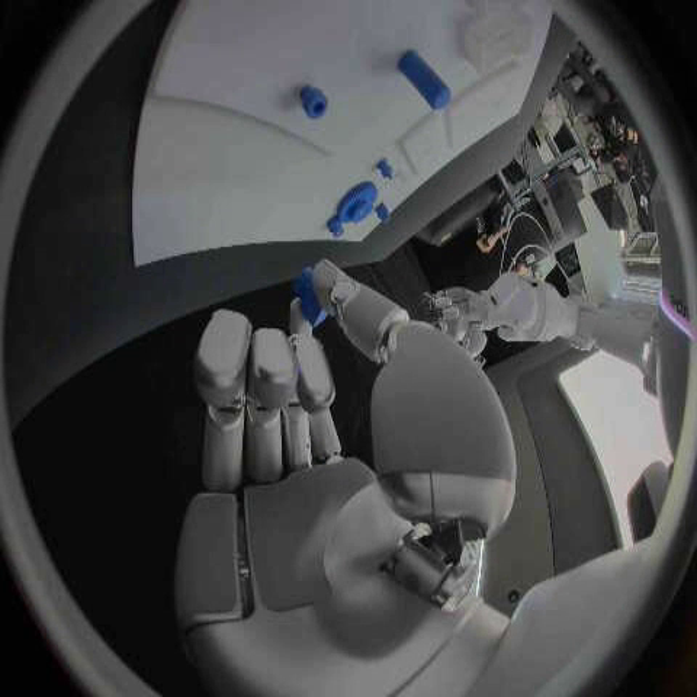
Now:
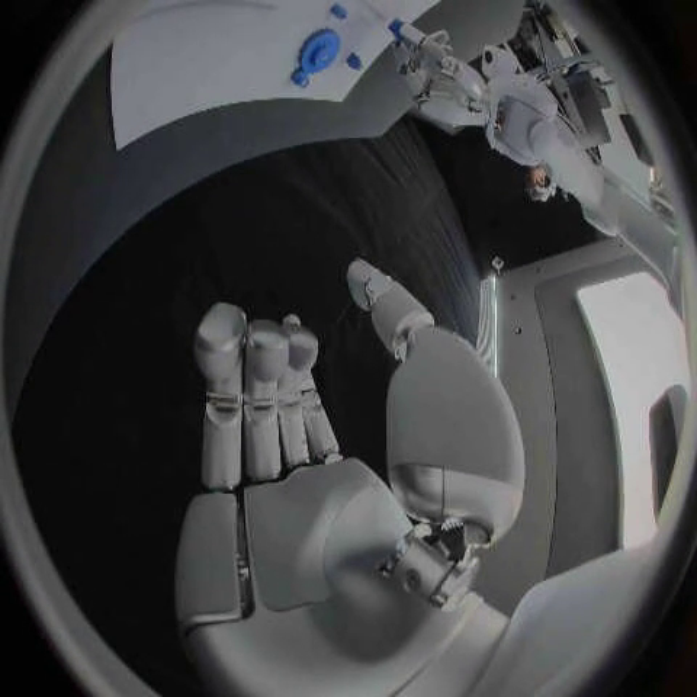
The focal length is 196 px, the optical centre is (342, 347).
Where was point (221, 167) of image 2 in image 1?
[239, 293]
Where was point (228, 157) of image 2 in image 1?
[248, 285]
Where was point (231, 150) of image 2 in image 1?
[253, 279]
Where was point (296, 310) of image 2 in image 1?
hidden
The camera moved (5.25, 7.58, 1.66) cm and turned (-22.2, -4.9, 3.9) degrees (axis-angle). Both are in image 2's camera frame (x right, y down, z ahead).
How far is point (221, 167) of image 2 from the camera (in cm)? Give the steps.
Match in image 1: (239, 293)
Lens distortion: too large to triangulate
Depth by eye ≈ 23.7 cm
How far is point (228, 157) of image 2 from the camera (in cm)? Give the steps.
Match in image 1: (248, 285)
Lens distortion: too large to triangulate
Depth by eye ≈ 23.1 cm
